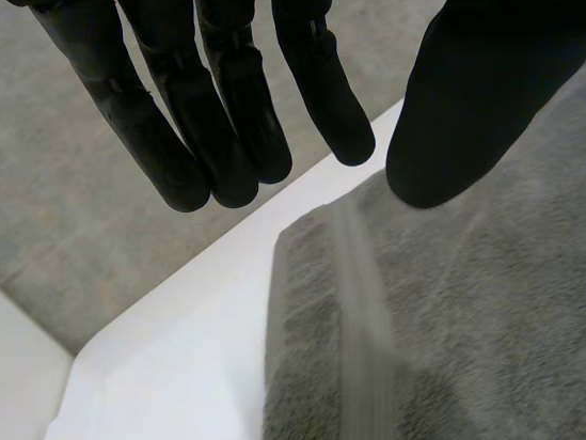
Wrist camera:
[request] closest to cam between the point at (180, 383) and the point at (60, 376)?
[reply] the point at (180, 383)
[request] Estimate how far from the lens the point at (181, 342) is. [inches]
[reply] approximately 17.4 in
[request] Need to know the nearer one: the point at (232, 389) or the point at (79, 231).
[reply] the point at (232, 389)
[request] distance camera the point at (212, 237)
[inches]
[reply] approximately 25.6 in
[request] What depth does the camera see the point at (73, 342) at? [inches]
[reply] approximately 24.2 in
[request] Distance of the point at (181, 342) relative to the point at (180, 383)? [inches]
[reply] approximately 2.7 in
